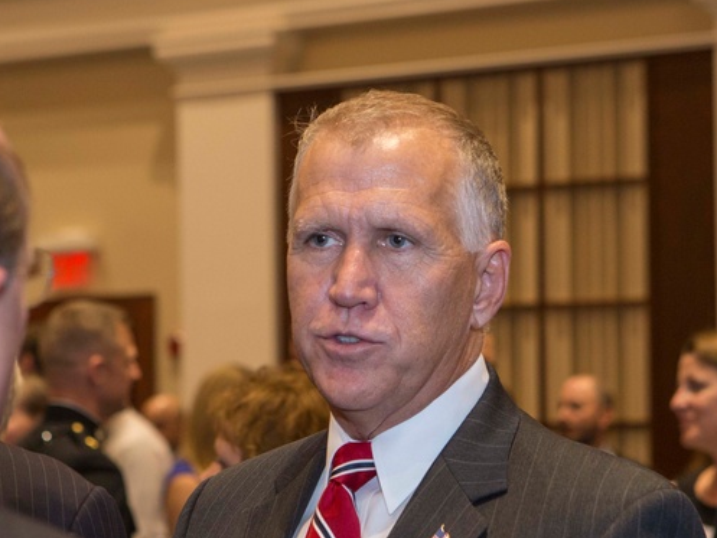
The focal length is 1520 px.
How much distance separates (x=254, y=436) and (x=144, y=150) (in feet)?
23.5

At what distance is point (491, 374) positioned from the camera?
2.28 meters

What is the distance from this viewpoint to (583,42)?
8890mm

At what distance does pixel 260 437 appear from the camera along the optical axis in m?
3.44

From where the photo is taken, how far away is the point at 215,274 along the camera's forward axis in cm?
972

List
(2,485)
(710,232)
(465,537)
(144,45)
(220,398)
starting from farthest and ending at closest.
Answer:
(144,45) > (710,232) > (220,398) > (2,485) > (465,537)

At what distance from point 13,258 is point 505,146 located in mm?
8108

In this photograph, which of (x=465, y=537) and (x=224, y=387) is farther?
(x=224, y=387)

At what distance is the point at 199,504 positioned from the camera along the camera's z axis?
2420 millimetres

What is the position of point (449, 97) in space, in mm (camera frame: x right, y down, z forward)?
(553, -1041, 9279)

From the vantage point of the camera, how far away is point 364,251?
2175mm

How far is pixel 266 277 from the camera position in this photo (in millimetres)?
9592

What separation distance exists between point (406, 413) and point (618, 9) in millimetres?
7011

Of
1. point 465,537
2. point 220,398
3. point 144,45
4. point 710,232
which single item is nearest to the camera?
point 465,537

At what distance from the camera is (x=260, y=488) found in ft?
7.71

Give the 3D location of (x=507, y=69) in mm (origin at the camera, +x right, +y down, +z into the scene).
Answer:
(889, -1188, 9129)

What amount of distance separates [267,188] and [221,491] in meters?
7.26

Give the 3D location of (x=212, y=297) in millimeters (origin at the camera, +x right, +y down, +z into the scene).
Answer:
(-930, 185, 9735)

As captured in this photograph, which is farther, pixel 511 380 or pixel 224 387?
pixel 511 380

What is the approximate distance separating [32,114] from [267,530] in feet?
29.2

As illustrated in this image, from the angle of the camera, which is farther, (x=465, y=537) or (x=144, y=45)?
(x=144, y=45)

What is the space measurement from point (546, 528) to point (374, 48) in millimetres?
7783

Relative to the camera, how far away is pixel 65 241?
414 inches
